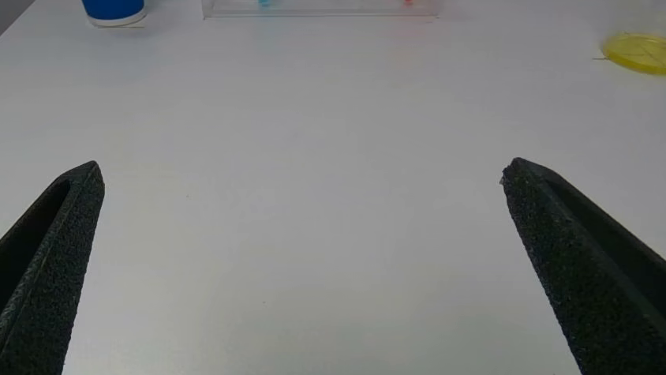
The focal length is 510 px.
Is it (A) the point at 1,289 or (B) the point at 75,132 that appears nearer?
(A) the point at 1,289

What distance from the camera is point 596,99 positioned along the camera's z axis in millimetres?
418

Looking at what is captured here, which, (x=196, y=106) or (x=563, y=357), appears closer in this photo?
(x=563, y=357)

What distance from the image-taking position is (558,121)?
39.3 cm

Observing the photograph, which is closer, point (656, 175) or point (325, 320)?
point (325, 320)

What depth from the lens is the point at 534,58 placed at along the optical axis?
469mm

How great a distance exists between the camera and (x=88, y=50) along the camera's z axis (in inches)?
17.57

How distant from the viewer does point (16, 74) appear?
0.409m

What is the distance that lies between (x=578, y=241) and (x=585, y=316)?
0.044 feet

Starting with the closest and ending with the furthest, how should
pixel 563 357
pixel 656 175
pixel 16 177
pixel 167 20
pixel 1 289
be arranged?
1. pixel 1 289
2. pixel 563 357
3. pixel 16 177
4. pixel 656 175
5. pixel 167 20

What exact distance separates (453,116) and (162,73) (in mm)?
240

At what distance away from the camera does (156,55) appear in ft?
1.457

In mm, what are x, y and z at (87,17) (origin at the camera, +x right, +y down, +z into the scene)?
(-254, -176, 499)

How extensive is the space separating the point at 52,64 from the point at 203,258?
10.88 inches

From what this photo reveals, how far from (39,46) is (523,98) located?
42.8 cm

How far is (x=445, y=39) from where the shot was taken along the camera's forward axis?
49.1 centimetres

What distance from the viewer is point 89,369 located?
21.9 cm

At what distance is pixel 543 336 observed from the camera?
252 millimetres

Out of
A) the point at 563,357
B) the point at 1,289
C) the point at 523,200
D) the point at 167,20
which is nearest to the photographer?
the point at 1,289

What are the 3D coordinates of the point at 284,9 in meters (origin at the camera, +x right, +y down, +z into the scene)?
(-0.051, -0.183, 0.524)

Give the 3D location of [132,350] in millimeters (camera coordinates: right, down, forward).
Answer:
(-94, 77, 228)

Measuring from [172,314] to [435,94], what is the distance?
0.270m

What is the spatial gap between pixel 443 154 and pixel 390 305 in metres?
0.133
